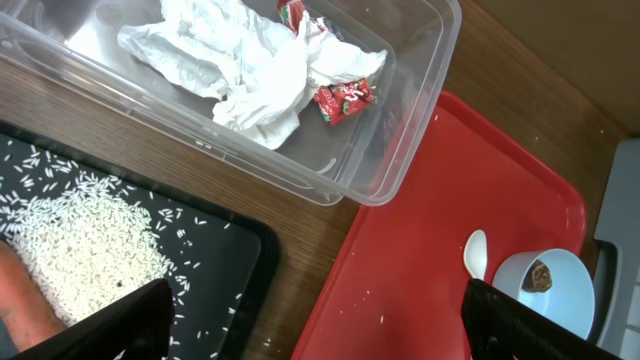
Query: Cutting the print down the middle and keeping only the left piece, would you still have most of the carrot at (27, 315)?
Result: Yes
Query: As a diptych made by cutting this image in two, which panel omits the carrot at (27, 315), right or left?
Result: Right
